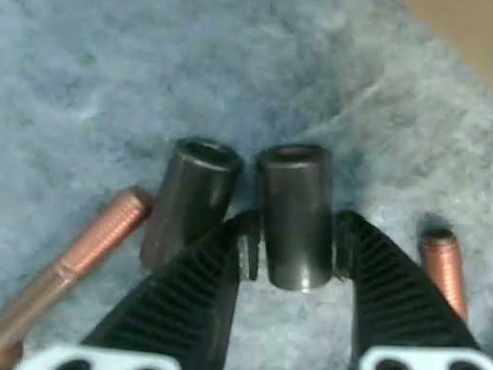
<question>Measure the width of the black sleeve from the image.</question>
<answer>0.018 m</answer>
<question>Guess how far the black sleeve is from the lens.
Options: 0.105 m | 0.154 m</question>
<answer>0.105 m</answer>
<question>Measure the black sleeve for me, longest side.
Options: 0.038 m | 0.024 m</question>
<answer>0.038 m</answer>
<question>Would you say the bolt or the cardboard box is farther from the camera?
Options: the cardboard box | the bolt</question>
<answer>the bolt</answer>
